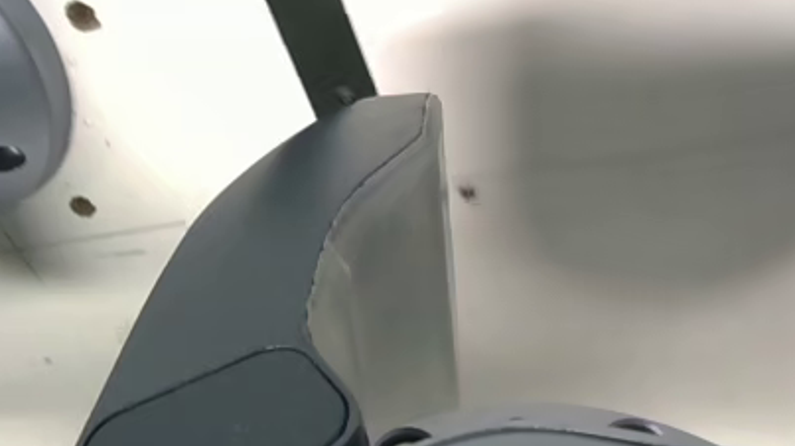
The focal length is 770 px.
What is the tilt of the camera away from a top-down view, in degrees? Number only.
40
